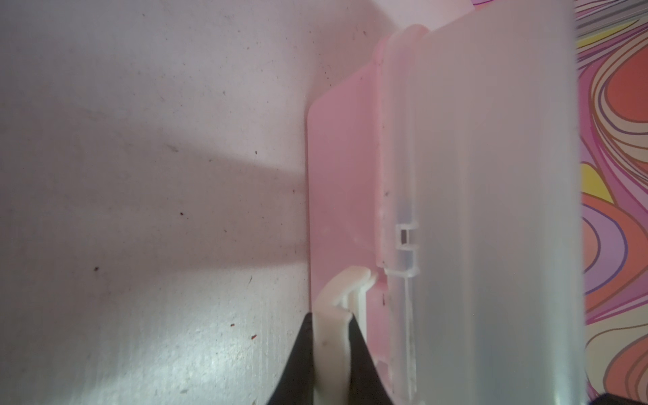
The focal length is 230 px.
Taken left-right from the claw, the white latch seen at <331, 336> is located 0.2 cm to the right.
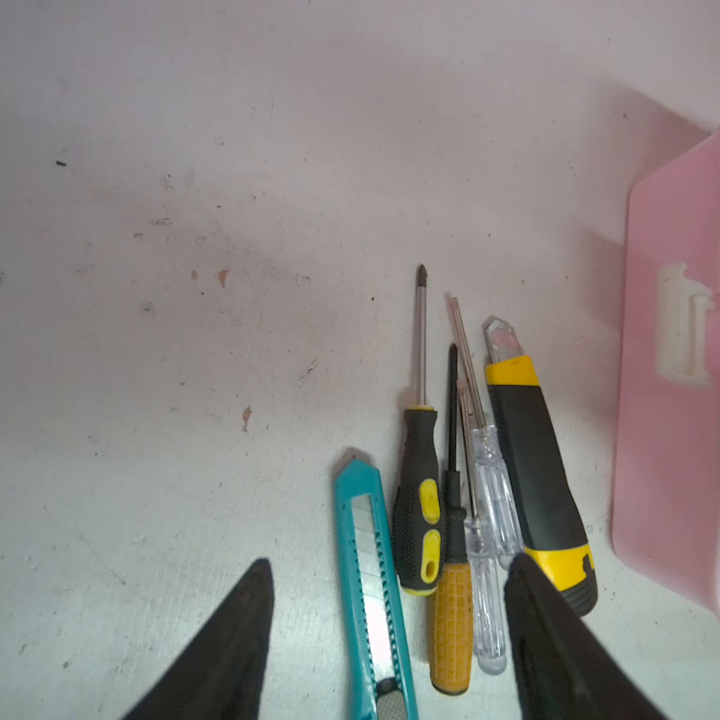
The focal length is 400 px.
Taken left-right from the claw, the yellow-black knife seen at <535, 460> is located 8.6 cm to the right.
